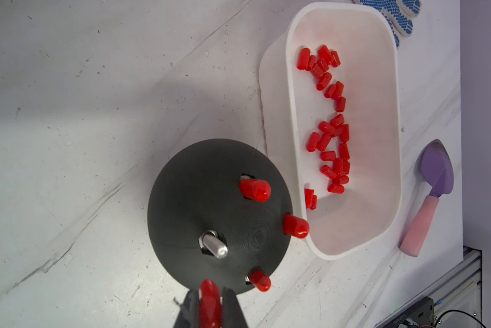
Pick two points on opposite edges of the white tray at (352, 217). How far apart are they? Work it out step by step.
Real size ≈ 16.7 cm
Edges: (265, 133), (399, 127)
Apparent size = √((399 - 265)² + (133 - 127)²) = 134 px
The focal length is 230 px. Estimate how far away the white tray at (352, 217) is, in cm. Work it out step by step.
Depth = focal length · real size / apparent size = 230 · 16.7 / 134 = 28.7 cm
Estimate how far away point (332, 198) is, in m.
0.327
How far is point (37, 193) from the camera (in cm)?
19.5
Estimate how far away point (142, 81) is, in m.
0.221
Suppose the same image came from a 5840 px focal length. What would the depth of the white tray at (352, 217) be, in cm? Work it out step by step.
Depth = focal length · real size / apparent size = 5840 · 16.7 / 134 = 727.8 cm
